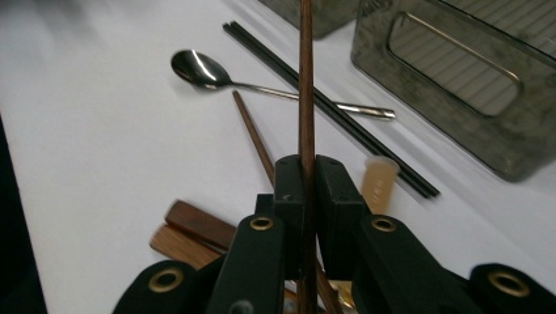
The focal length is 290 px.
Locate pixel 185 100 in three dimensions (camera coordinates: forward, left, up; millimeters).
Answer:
(238, 77, 48)

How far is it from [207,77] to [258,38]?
0.07 metres

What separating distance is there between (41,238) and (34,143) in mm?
89

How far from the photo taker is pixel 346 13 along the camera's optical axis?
0.26m

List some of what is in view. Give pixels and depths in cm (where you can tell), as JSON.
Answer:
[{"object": "metal spoon", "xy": [197, 69], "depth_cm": 23.7}, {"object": "pale beige handle", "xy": [379, 182], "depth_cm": 17.2}, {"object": "thin brown chopstick", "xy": [304, 64]}]

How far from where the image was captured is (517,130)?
15.3cm

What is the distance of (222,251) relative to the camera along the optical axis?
165 millimetres

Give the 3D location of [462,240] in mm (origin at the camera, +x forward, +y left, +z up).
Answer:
(163, -106, -48)

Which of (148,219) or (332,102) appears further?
(332,102)

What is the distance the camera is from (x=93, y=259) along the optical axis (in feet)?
0.57

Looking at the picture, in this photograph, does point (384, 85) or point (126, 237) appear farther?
point (384, 85)

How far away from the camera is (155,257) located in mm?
171

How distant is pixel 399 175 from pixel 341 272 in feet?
0.42

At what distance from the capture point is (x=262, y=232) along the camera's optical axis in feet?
0.22

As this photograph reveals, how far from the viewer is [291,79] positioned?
0.23m

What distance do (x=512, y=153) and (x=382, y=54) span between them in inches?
4.02

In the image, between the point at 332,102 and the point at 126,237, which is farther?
the point at 332,102

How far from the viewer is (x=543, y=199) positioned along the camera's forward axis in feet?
0.56
